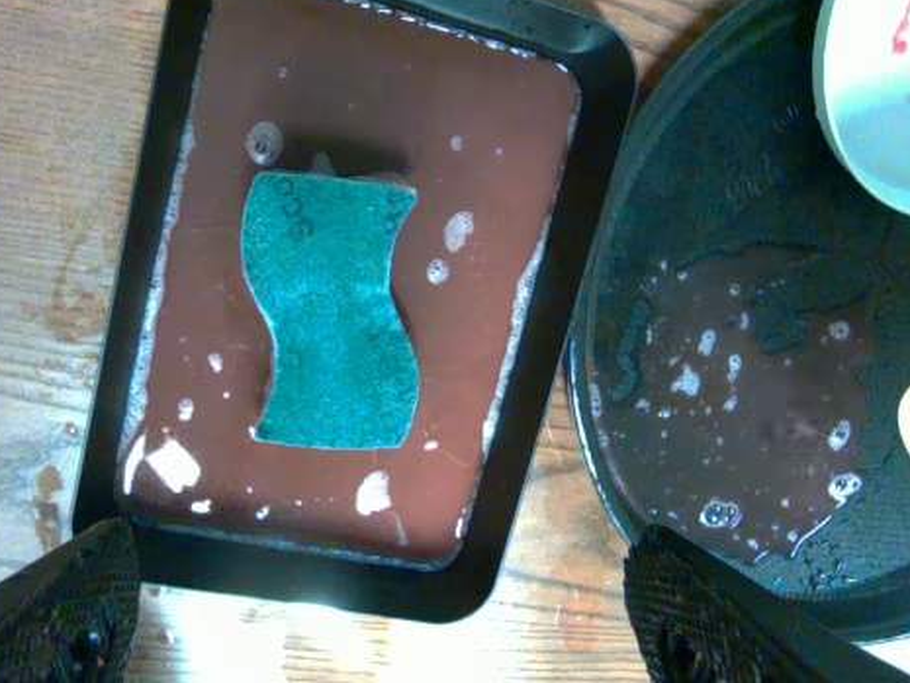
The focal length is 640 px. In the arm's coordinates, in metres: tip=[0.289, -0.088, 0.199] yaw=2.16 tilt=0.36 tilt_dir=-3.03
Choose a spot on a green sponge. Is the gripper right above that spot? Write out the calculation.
Green sponge: pixel (327, 314)
Where the gripper would land: (310, 350)
Error right in the picture ≈ 0.008 m
Error up in the picture ≈ 0.017 m
Picture right, in the arm's axes = (cos(yaw), sin(yaw)) = (cos(2.16), sin(2.16)) = (-0.556, 0.831)
Picture up, in the arm's axes = (-sin(yaw), cos(yaw)) = (-0.831, -0.556)
Move = error right * picture right + error up * picture up = 0.008 * (-0.556, 0.831) + 0.017 * (-0.831, -0.556) = (-0.019, -0.003) m
Target = tip + move = (0.289, -0.088) + (-0.019, -0.003) = (0.270, -0.091) m
Distance to move = sqrt((-0.019)^2 + (-0.003)^2) = 0.019 m
Lined up (within 0.02 m)? 0.019 < 0.02, so yes
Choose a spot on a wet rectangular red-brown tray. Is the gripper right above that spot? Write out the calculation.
Wet rectangular red-brown tray: pixel (145, 351)
Where the gripper would land: (310, 350)
Error right in the picture ≈ -0.072 m
Error up in the picture ≈ -0.004 m
Picture right, in the arm's axes = (cos(yaw), sin(yaw)) = (cos(2.16), sin(2.16)) = (-0.556, 0.831)
Picture up, in the arm's axes = (-sin(yaw), cos(yaw)) = (-0.831, -0.556)
Move = error right * picture right + error up * picture up = -0.072 * (-0.556, 0.831) + (-0.004) * (-0.831, -0.556) = (0.043, -0.058) m
Target = tip + move = (0.289, -0.088) + (0.043, -0.058) = (0.332, -0.146) m
Distance to move = sqrt(0.043^2 + (-0.058)^2) = 0.072 m
Lined up (within 0.02 m)? 0.072 >= 0.02, so no
